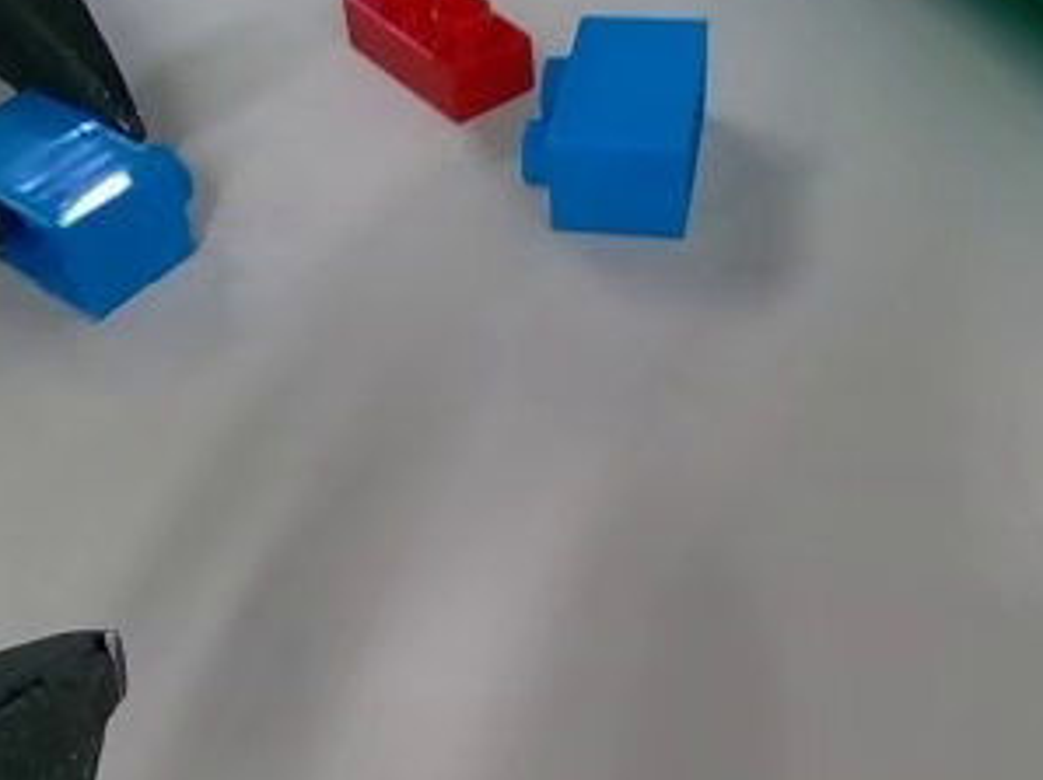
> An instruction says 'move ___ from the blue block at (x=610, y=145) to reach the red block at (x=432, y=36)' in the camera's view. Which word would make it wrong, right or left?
Right
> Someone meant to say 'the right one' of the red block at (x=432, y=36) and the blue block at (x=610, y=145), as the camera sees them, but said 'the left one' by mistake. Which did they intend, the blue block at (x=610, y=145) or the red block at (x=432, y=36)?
The blue block
